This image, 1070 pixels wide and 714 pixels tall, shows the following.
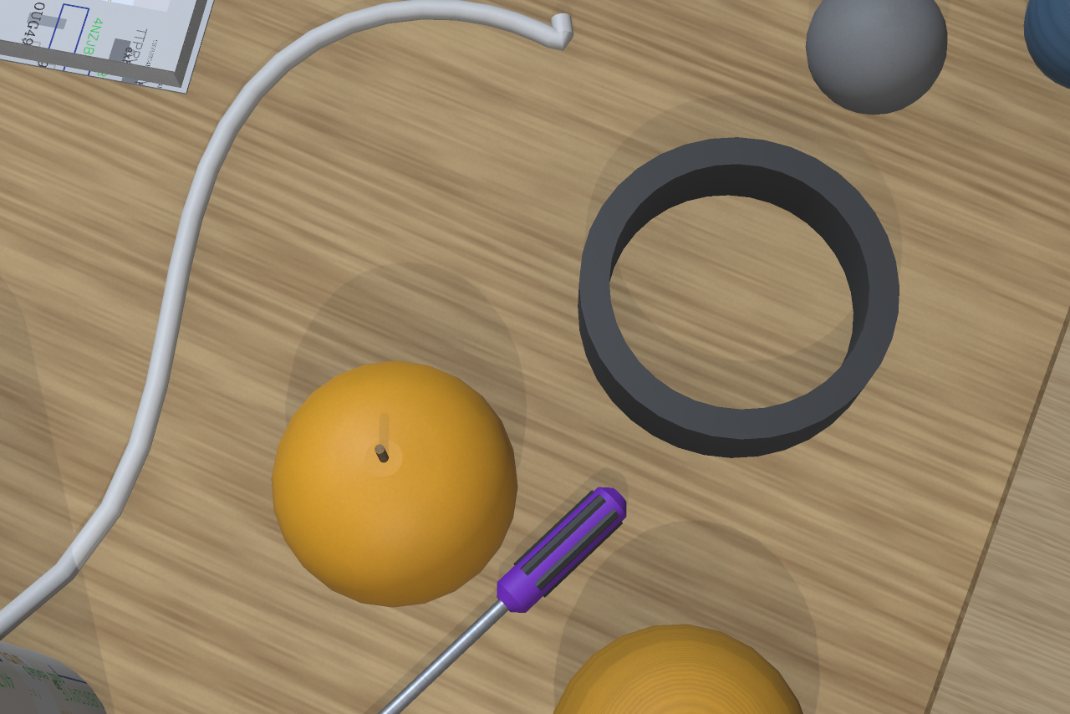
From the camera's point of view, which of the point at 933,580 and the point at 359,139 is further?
the point at 359,139

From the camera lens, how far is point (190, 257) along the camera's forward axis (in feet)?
1.515

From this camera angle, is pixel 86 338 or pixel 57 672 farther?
pixel 86 338

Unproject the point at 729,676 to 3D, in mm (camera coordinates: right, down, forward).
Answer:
(48, 80, 372)

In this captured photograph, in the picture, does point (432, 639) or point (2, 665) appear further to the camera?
point (432, 639)

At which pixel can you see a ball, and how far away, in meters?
(876,52), 0.442 meters

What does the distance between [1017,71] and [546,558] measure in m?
0.221

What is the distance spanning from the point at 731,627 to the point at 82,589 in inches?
7.47

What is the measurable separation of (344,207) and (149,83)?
0.255 feet

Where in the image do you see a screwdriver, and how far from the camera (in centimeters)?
(532, 577), 42.5 centimeters

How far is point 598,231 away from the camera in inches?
17.42

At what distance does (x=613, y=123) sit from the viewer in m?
0.479

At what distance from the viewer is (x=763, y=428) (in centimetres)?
42.5

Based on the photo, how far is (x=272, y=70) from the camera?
478mm

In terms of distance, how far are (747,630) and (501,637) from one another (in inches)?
2.80

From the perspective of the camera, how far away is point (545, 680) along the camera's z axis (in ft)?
1.407

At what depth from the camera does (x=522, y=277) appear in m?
0.464

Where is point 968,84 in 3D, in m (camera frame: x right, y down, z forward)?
(0.140, -0.088, 0.482)

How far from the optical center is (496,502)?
0.396 meters
